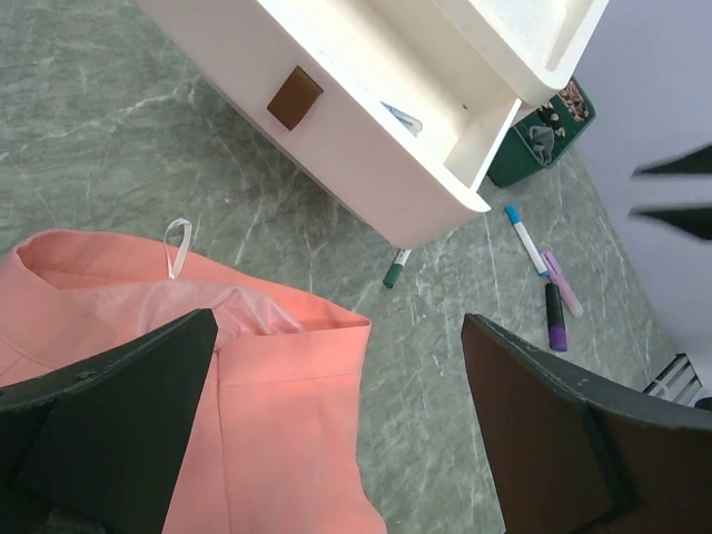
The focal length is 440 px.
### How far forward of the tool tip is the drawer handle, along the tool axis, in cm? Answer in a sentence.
Only counting the approach direction, the drawer handle is forward of the fingertip plane by 16.0cm.

